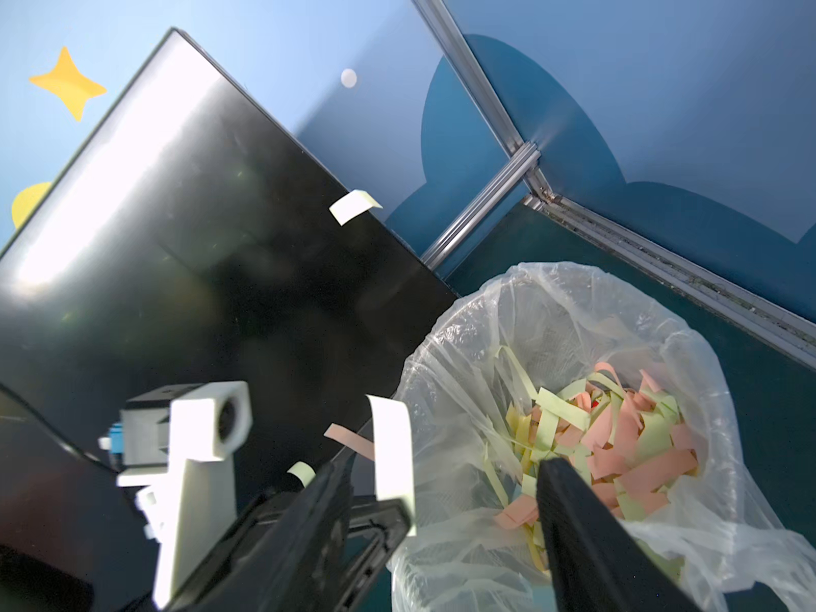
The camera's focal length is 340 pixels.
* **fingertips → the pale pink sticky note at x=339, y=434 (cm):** 36.7
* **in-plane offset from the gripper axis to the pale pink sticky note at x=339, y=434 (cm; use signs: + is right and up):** (-12.2, -24.9)
